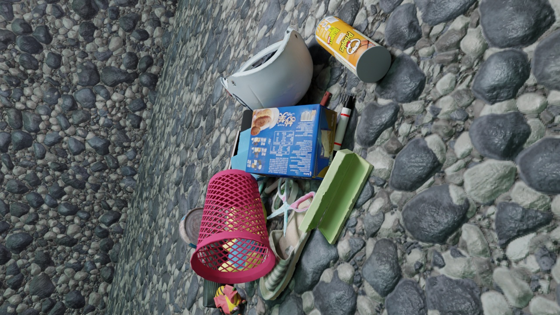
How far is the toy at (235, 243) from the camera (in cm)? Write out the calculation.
Edges: (266, 219), (218, 269)
Physical size across the view ~ 18.7 cm
Size in the image = sqrt((266 - 218)**2 + (269 - 219)**2) = 69 px
Focal length ~ 400 px
Depth = focal length * physical size / size in the image = 400 * 18.7 / 69 = 108.4 cm
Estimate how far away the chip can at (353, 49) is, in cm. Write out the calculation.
Edges: (316, 26), (387, 72)
Physical size across the view ~ 18.0 cm
Size in the image = sqrt((387 - 316)**2 + (72 - 26)**2) = 85 px
Depth = focal length * physical size / size in the image = 400 * 18.0 / 85 = 84.7 cm
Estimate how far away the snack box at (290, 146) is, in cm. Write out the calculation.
Edges: (248, 141), (333, 141)
Physical size across the view ~ 19.1 cm
Size in the image = 333 - 248 = 85 px
Depth = focal length * physical size / size in the image = 400 * 19.1 / 85 = 89.9 cm
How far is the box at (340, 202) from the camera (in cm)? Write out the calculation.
Edges: (346, 149), (305, 232)
Physical size across the view ~ 18.9 cm
Size in the image = sqrt((346 - 305)**2 + (232 - 149)**2) = 93 px
Depth = focal length * physical size / size in the image = 400 * 18.9 / 93 = 81.3 cm
